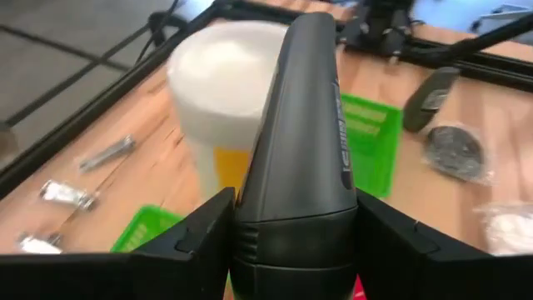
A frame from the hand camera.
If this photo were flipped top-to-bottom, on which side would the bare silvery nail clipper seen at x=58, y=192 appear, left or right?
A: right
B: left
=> B: left
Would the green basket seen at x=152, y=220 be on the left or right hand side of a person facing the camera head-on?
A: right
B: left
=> A: right
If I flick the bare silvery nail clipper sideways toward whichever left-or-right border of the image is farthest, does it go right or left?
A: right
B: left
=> A: right
